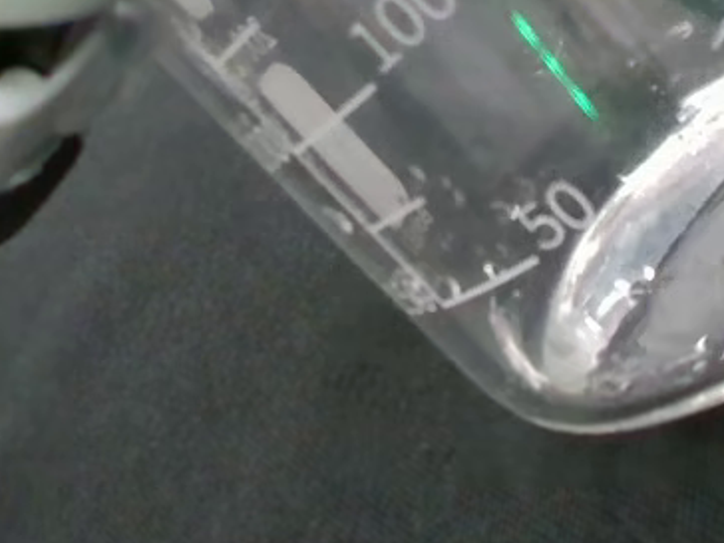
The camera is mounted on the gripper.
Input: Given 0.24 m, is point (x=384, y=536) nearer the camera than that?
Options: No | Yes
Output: Yes
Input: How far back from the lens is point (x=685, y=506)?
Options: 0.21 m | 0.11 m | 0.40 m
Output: 0.11 m
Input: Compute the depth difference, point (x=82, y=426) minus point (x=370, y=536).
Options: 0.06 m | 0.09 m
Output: 0.06 m
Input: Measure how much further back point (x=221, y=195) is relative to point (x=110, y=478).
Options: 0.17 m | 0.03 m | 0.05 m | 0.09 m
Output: 0.05 m
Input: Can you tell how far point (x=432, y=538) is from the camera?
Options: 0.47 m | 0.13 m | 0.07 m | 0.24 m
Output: 0.13 m
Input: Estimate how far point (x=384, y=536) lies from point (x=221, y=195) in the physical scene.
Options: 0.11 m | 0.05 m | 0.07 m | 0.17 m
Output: 0.11 m
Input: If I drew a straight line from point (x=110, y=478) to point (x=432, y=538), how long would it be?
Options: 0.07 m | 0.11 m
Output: 0.07 m
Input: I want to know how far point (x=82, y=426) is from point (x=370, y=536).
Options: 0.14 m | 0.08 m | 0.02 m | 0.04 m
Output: 0.08 m
